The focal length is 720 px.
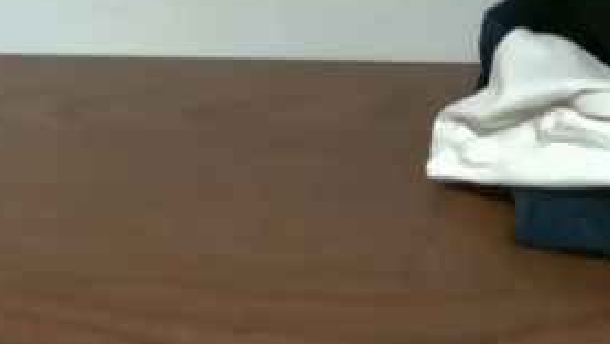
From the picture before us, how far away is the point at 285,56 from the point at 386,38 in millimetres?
90

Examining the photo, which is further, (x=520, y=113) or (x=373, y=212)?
(x=373, y=212)

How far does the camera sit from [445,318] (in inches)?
13.93

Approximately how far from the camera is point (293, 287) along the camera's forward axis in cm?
37.5

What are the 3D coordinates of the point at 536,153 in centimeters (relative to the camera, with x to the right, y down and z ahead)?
(12.8, -1.1, 39.7)

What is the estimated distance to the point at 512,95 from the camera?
399 mm

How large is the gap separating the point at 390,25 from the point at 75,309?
36.3 centimetres

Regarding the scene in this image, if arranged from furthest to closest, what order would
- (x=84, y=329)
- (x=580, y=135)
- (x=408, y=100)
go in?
(x=408, y=100)
(x=580, y=135)
(x=84, y=329)

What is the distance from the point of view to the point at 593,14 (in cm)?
41.3

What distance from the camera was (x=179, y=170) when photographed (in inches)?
18.77

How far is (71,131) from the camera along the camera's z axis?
1.721ft

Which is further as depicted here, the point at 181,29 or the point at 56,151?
the point at 181,29

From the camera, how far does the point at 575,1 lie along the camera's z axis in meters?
0.422

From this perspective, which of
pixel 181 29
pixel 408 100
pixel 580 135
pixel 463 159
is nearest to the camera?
pixel 580 135

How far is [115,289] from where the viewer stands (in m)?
0.375

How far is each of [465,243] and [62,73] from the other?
388 millimetres

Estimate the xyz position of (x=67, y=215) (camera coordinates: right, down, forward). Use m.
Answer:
(-0.145, 0.026, 0.434)

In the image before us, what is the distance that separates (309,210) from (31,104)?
0.878ft

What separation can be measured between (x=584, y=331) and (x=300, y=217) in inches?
6.62

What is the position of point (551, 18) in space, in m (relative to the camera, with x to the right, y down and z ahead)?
(0.149, -0.093, 0.431)

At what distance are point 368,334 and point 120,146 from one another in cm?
24.6

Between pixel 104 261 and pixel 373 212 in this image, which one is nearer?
pixel 104 261

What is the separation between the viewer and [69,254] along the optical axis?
0.402 metres
